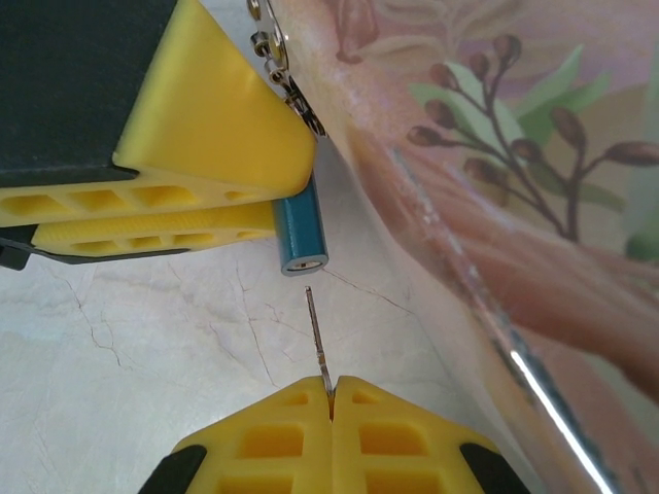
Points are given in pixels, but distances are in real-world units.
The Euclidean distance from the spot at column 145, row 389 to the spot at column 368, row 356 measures 11 cm.
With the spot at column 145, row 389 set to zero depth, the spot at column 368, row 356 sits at -3 cm.
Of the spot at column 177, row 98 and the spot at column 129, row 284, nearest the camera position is the spot at column 177, row 98.
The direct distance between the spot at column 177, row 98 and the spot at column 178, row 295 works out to 15 cm.
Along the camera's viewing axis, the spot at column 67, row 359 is 21 cm out.
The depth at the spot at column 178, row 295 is 20 cm.
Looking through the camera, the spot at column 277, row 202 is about 9 cm away.
